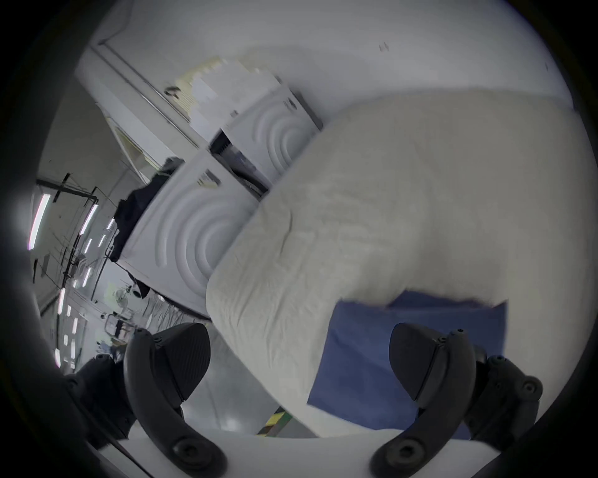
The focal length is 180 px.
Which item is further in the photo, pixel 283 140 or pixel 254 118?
pixel 283 140

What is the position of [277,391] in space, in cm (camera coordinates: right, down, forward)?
(-3.7, 25.9, 22.6)

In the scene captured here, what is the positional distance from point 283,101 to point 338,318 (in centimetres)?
105.6

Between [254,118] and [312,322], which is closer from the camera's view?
[312,322]

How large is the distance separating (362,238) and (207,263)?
1.930 feet

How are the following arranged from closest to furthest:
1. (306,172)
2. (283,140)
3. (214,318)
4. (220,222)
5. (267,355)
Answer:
(267,355)
(214,318)
(306,172)
(220,222)
(283,140)

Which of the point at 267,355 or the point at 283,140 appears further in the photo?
the point at 283,140

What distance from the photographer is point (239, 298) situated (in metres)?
0.41

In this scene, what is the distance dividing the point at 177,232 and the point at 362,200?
23.94 inches

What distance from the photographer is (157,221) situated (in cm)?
48.7

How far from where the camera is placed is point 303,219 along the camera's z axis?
0.43 meters

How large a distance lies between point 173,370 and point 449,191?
0.38 metres

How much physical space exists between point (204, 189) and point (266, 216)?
0.945 feet

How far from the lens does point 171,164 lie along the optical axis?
2.351 feet

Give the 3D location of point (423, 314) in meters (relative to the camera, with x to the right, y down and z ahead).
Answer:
(0.131, 0.080, 0.147)

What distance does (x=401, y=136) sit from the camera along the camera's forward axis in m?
0.38

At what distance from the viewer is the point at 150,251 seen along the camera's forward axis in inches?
18.83

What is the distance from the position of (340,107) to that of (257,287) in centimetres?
113.1

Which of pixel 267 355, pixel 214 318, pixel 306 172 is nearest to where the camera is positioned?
pixel 267 355

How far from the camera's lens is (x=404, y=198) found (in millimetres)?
281

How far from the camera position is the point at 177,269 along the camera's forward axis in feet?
1.81

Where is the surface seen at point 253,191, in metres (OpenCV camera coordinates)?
(-0.212, -0.222, 0.784)

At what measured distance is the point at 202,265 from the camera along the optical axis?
619 mm
